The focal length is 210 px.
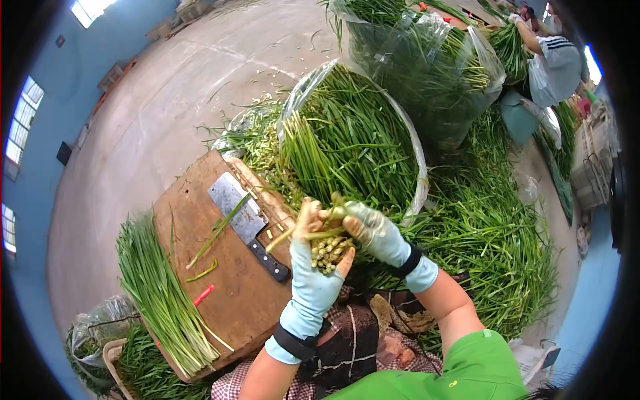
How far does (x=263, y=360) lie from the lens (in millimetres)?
218

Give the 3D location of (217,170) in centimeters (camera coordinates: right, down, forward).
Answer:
(-23.5, -7.8, 45.5)

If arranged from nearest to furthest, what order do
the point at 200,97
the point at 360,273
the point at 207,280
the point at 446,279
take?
the point at 446,279
the point at 207,280
the point at 360,273
the point at 200,97

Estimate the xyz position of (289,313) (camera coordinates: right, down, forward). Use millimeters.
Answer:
(-33, 147, 241)

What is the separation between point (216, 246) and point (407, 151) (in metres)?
0.607

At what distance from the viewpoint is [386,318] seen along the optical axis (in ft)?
1.265

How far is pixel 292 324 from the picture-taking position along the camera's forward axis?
0.230 m

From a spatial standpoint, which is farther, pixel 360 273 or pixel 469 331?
pixel 360 273

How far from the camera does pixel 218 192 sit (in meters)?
0.430

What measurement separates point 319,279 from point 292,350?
4.28 inches

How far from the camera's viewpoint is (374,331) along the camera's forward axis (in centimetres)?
30.3

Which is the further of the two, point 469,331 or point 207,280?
point 207,280

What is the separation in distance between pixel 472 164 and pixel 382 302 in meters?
0.707

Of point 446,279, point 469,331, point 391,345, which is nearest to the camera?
point 469,331

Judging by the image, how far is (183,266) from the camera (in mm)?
389

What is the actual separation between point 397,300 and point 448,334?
29.9cm

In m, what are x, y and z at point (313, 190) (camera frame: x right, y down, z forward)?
(-0.002, -0.031, 0.542)

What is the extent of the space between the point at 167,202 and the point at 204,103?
97.6 centimetres

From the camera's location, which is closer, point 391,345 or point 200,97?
point 391,345

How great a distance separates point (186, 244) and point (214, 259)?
0.095m

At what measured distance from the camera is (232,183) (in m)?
0.434

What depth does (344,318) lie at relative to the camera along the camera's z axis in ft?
1.082

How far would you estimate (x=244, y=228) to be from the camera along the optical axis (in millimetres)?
392
